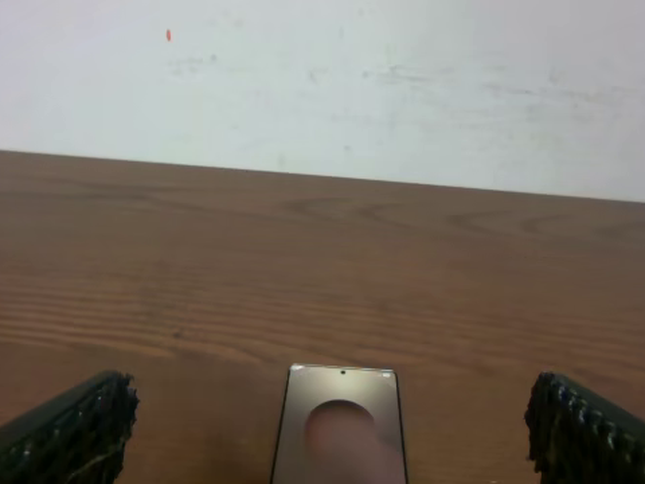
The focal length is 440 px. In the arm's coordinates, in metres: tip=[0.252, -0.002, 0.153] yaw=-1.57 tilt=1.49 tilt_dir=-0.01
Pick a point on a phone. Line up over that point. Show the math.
Phone: pixel (339, 445)
Spot straight below the gripper: below the image
Gap right in the image ≈ 0.018 m
Gap up in the image ≈ 0.103 m
Image right, in the arm's axes = (cos(yaw), sin(yaw)) = (cos(-1.57), sin(-1.57)) = (0.001, -1.000)
Image up, in the arm's axes = (-sin(yaw), cos(yaw)) = (1.000, 0.001)
Move = gap right × image right + gap up × image up = 0.018 × (0.001, -1.000) + 0.103 × (1.000, 0.001) = (0.103, -0.018) m
New position = tip + move = (0.252, -0.002) + (0.103, -0.018) = (0.355, -0.020) m
Length of the move = √(0.103² + (-0.018)²) = 0.105 m
Lined up before moving (within 0.02 m)? 0.105 ≥ 0.02, so no
